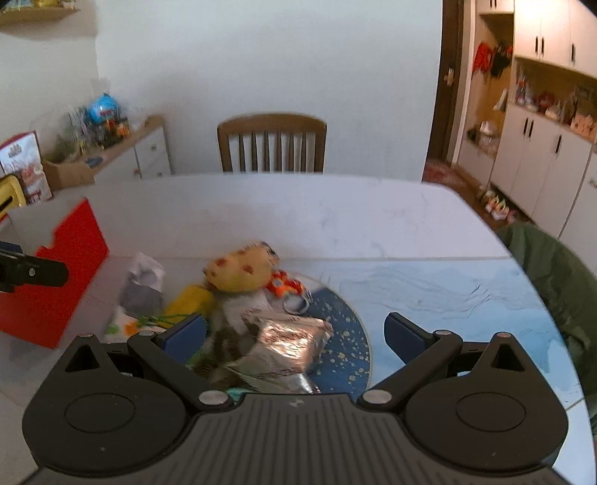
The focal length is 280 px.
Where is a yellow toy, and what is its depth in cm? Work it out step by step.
Position in the image: (245, 270)
Edge pixels: (235, 252), (252, 290)
Apparent size = √((252 − 235)² + (290 − 252)²) = 42 px
True size ≈ 4.8 cm
Depth = focal length × true size ÷ apparent size = 280 × 4.8 ÷ 42 = 32.0 cm
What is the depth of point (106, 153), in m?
0.813
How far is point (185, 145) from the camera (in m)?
1.238
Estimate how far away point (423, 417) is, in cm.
4.7
